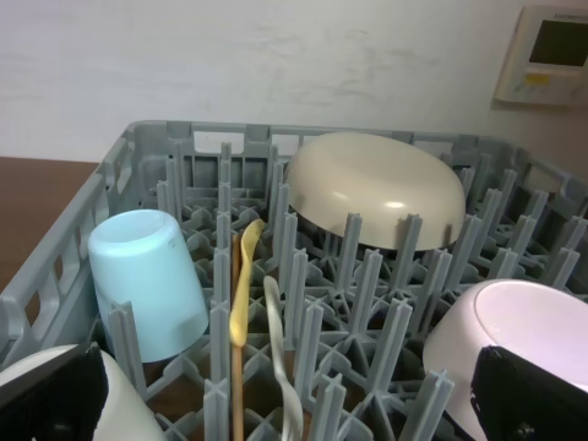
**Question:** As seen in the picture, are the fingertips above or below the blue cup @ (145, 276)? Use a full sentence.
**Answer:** In the picture, the fingertips are below the blue cup @ (145, 276).

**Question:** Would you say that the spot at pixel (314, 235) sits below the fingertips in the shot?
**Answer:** No.

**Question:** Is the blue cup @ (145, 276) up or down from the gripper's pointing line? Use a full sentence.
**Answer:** In the end effector's frame, pointing straight at the blue cup @ (145, 276) requires the gripper to move down.

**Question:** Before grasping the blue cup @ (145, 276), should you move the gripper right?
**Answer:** No

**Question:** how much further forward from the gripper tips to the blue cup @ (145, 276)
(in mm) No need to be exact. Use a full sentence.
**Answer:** Only counting the approach direction, the blue cup @ (145, 276) is forward of the fingertip plane by 132 millimetres.

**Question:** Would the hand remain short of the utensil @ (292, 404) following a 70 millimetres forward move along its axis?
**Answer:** Yes

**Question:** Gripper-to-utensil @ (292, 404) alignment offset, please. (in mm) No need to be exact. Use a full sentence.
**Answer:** Aiming the tool tip at the utensil @ (292, 404) without moving forward requires 1 millimetre to the right and 129 millimetres down.

